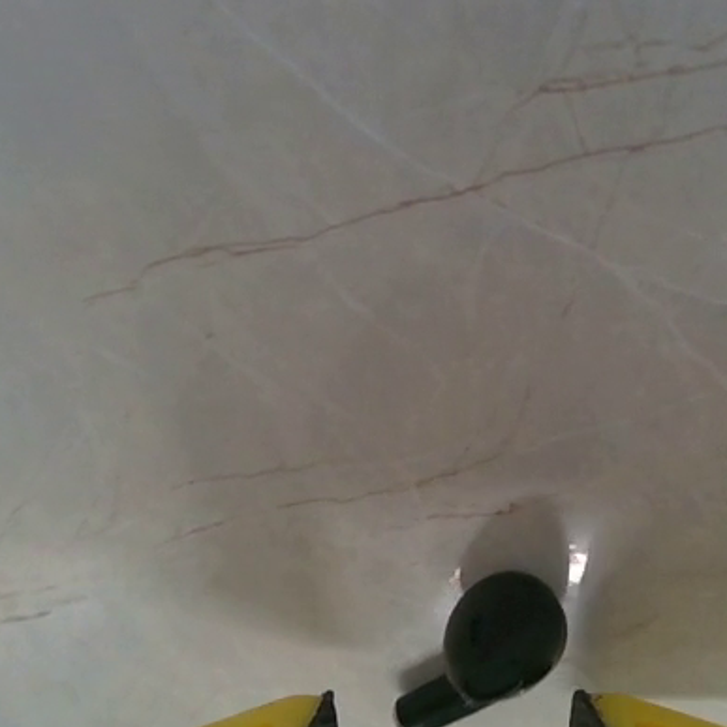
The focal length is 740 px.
<question>Depth estimate for the black stemmed earbud, please.</question>
<answer>Approximately 8.6 centimetres</answer>
<question>How wide is the black stemmed earbud, so I know how far to open the claw?</question>
<answer>Approximately 1.1 centimetres</answer>
